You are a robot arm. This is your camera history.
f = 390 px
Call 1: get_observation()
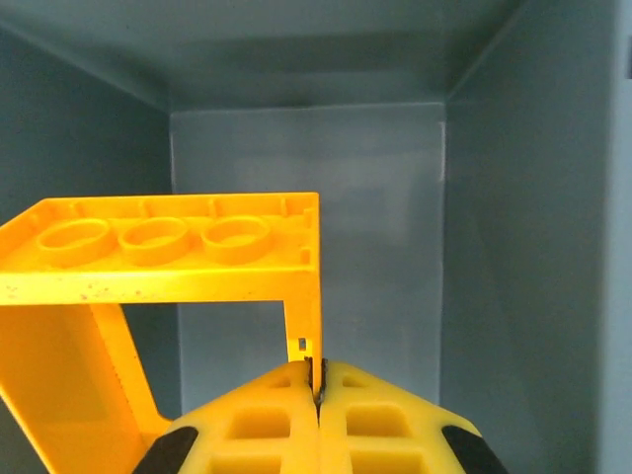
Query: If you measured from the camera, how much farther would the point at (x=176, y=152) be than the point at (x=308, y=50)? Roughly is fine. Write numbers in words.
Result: Seven centimetres
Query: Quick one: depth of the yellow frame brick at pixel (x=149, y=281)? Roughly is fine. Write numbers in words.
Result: Six centimetres
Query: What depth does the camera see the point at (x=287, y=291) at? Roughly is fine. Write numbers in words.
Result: Six centimetres
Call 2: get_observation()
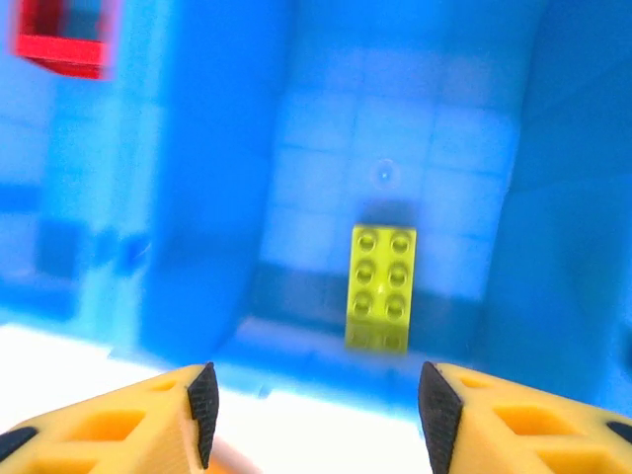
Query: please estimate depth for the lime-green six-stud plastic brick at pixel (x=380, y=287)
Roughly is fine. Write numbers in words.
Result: Twenty centimetres
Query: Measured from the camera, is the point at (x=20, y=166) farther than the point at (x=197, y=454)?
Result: Yes
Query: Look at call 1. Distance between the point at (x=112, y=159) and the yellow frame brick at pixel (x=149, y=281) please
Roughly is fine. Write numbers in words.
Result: Ten centimetres
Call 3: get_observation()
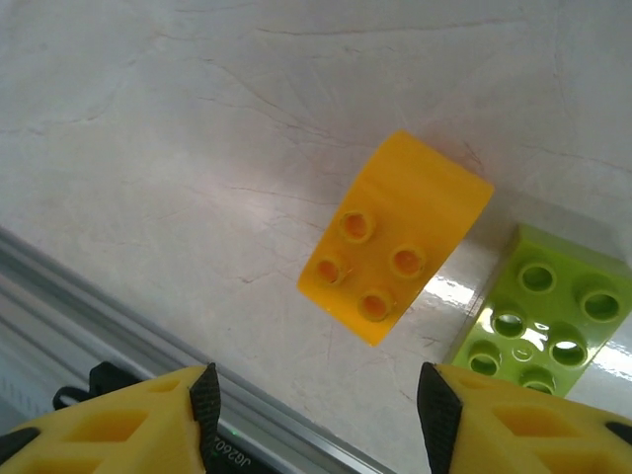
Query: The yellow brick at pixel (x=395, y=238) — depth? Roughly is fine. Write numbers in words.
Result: Ten centimetres
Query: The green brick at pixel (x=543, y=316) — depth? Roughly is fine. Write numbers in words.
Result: Eleven centimetres
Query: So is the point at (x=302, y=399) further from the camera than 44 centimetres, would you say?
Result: No
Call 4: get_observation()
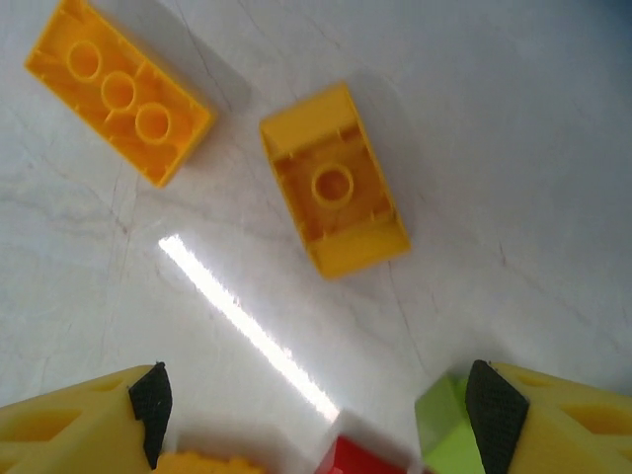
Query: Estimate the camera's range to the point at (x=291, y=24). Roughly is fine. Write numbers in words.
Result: Fourteen centimetres
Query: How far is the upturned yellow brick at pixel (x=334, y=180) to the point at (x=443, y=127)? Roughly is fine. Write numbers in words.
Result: Four centimetres
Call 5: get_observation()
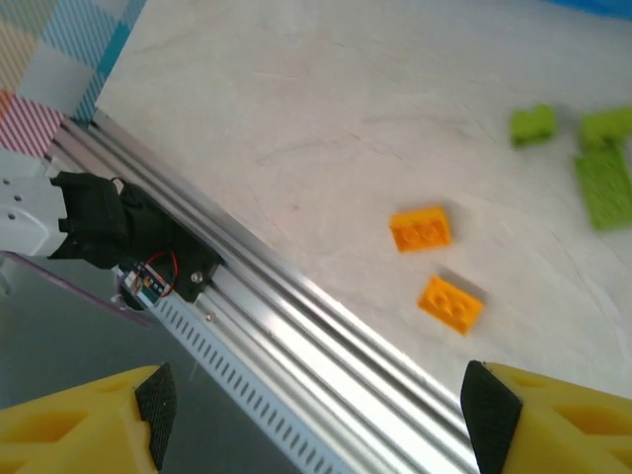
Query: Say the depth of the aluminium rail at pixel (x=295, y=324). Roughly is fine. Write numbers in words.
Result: Forty-one centimetres
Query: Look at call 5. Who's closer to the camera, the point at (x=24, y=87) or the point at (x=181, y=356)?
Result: The point at (x=181, y=356)
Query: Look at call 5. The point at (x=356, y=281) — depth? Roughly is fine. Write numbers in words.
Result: Thirty-nine centimetres
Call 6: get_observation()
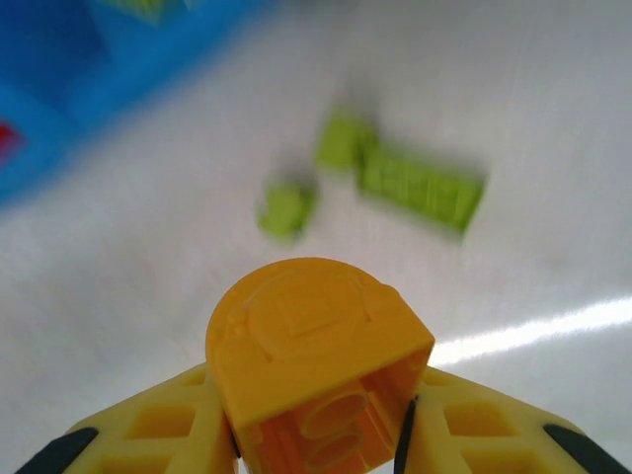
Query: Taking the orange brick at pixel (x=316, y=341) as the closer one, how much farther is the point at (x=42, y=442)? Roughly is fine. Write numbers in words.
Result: Thirty-three centimetres
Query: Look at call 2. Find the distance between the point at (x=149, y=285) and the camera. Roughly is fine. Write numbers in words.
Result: Thirteen centimetres
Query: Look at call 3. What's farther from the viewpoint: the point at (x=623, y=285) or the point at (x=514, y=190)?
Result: The point at (x=514, y=190)
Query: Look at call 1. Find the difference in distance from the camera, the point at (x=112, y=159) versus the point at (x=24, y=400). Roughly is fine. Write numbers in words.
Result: Seven centimetres
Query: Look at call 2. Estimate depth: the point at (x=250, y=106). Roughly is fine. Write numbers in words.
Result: Eighteen centimetres
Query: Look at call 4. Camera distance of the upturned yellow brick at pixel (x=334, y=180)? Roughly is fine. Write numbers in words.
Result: Twelve centimetres
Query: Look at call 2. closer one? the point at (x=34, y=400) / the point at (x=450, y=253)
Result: The point at (x=450, y=253)
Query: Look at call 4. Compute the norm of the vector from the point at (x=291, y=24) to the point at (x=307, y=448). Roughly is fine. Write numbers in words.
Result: Seventeen centimetres
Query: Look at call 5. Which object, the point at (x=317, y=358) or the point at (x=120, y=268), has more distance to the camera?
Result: The point at (x=120, y=268)
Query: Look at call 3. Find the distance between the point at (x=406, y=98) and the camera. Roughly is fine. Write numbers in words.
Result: Thirteen centimetres
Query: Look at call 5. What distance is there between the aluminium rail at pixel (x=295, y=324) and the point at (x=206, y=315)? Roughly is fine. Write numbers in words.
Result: Twelve centimetres
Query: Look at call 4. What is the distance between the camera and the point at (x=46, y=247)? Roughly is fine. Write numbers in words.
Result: Seventeen centimetres
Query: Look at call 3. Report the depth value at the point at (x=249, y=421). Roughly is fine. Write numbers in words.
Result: Twenty-one centimetres
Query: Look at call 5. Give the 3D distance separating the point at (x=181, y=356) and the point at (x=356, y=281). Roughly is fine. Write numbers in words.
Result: Twenty-four centimetres
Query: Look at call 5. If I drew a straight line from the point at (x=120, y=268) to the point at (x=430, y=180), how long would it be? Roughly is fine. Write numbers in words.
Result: Forty-two centimetres
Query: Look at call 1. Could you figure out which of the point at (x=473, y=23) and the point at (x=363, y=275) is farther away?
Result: The point at (x=363, y=275)
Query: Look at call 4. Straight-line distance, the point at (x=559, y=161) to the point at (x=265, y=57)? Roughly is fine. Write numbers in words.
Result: Eleven centimetres
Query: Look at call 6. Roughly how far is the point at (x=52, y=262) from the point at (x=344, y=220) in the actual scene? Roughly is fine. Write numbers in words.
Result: Twenty-seven centimetres
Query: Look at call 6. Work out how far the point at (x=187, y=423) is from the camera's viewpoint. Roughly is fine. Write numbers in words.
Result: Seven centimetres
